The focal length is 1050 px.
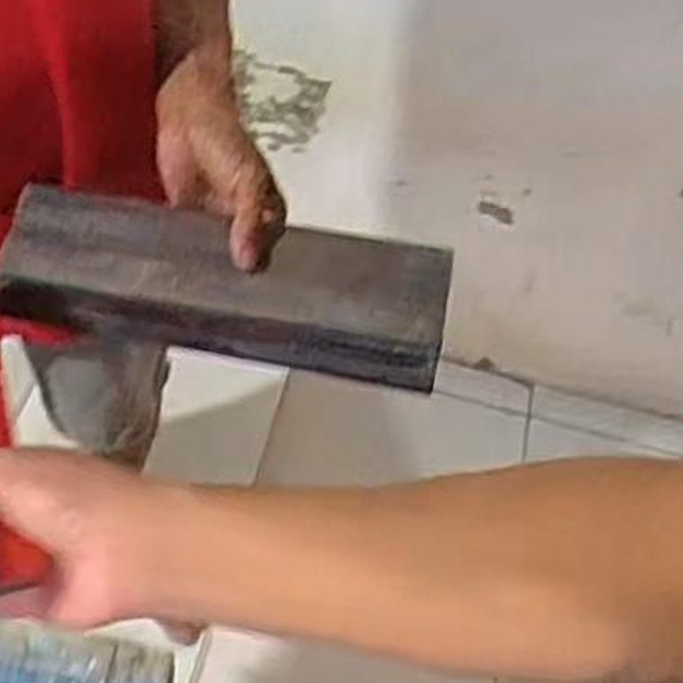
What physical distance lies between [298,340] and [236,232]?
0.086 meters

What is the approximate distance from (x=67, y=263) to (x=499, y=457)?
134.3cm

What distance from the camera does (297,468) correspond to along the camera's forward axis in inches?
72.22

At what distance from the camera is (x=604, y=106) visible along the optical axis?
1.515 meters

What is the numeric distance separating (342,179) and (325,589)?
127.3cm

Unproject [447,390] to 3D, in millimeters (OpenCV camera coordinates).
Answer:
(188, 86, 1914)

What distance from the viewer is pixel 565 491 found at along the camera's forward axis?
1.476ft

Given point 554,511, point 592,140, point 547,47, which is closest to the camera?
point 554,511

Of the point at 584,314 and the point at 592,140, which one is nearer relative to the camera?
the point at 592,140

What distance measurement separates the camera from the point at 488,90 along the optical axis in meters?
1.506

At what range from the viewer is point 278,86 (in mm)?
1544

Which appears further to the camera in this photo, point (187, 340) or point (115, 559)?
point (187, 340)

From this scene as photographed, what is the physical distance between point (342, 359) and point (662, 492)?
0.937 feet

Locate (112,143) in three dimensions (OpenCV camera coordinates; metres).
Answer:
(-0.178, -0.154, 0.796)

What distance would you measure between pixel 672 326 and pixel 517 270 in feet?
0.925

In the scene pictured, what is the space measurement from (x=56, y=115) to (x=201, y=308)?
0.683ft

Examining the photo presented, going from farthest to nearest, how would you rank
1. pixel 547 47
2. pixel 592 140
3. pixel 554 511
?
pixel 592 140
pixel 547 47
pixel 554 511

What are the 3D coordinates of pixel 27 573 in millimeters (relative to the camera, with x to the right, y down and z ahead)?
(-142, 105, 468)

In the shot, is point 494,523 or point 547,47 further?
point 547,47

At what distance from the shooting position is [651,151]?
1588 millimetres

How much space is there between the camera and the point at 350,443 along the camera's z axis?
6.059ft

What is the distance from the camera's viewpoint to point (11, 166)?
785 millimetres

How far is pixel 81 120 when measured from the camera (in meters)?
0.774
